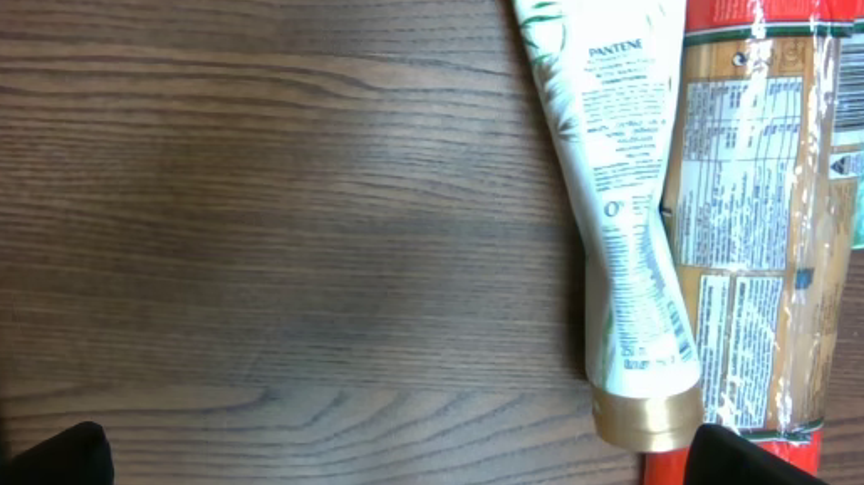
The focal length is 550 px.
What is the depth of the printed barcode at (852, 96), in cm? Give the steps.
Physical size: about 3.8 cm
Endpoints: (847, 131), (863, 35)
Apparent size = sqrt((863 - 847)^2 + (131 - 35)^2) = 97 px
Depth = focal length * physical size / apparent size = 550 * 3.8 / 97 = 21.5 cm
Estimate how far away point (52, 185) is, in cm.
25.1
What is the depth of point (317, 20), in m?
0.239
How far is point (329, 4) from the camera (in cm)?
23.7
